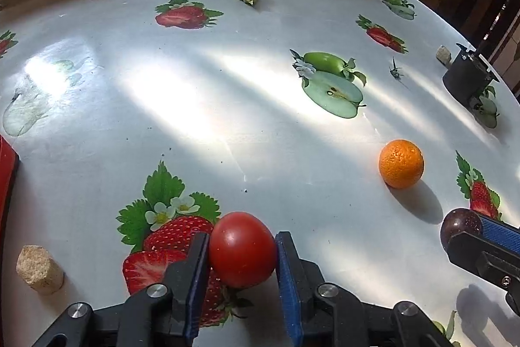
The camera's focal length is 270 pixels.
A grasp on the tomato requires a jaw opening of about 2.8 centimeters.
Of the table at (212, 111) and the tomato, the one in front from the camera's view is the tomato.
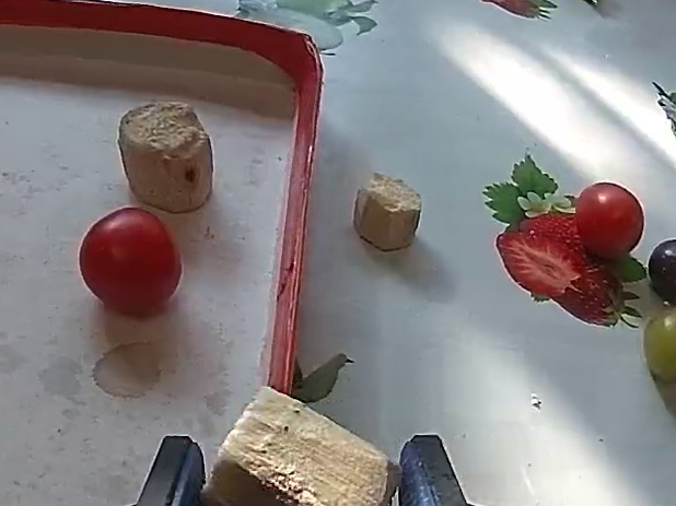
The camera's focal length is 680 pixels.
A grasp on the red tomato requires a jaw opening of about 3.1 centimeters.
